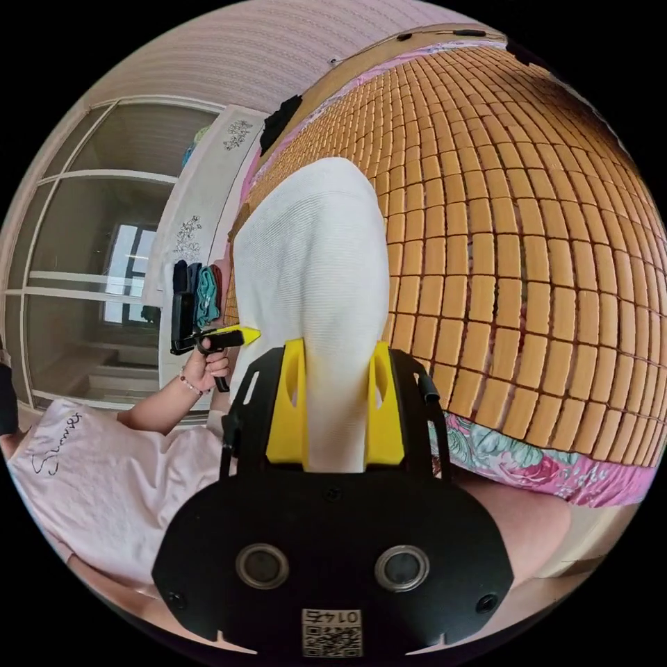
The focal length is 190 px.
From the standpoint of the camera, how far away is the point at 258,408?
74 millimetres

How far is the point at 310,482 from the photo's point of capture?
4.6 cm

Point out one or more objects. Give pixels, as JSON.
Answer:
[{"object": "wardrobe", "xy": [89, 277]}]

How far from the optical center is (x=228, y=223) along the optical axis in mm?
1019

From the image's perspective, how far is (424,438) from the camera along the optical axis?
2.44 inches

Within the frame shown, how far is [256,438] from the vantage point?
0.205 ft

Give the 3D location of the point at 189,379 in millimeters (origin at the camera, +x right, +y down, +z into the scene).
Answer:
(-271, 75, 298)

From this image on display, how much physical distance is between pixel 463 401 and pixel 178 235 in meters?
1.474

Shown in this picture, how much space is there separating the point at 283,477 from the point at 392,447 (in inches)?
1.48

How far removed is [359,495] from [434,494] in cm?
2.2

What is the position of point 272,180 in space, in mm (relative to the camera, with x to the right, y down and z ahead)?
(-224, -568, 539)

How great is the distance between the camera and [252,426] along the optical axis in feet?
0.218

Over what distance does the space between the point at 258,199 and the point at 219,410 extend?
0.787m

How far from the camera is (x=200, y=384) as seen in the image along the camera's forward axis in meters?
0.309

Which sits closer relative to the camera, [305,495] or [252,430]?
[305,495]

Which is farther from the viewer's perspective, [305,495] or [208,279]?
[208,279]

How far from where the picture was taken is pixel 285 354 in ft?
0.336

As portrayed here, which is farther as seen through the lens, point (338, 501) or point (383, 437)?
point (383, 437)
